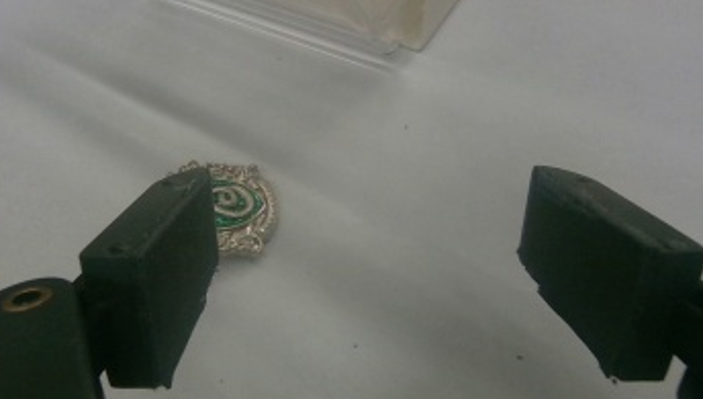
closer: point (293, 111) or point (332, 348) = point (332, 348)
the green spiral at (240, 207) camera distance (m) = 0.134
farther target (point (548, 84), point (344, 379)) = point (548, 84)
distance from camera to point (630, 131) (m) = 0.147
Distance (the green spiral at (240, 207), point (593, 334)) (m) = 0.097
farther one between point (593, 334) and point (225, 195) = point (225, 195)
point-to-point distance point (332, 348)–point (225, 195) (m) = 0.055
